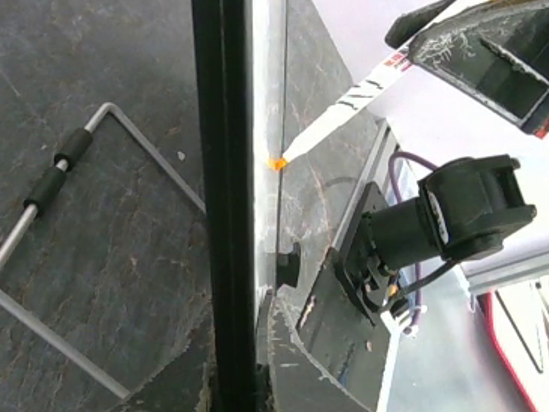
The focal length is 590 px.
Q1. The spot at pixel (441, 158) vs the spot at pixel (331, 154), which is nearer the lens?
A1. The spot at pixel (331, 154)

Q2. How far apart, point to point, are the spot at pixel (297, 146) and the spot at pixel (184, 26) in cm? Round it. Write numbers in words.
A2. Twenty-two centimetres

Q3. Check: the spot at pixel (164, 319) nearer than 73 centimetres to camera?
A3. Yes

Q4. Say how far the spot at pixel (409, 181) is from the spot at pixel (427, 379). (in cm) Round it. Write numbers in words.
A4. Thirty-three centimetres

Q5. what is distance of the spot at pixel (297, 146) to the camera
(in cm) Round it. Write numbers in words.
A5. Twenty-eight centimetres

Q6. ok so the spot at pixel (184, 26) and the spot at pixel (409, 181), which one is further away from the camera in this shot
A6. The spot at pixel (409, 181)

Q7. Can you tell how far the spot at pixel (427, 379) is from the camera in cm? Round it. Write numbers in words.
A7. Sixty-two centimetres

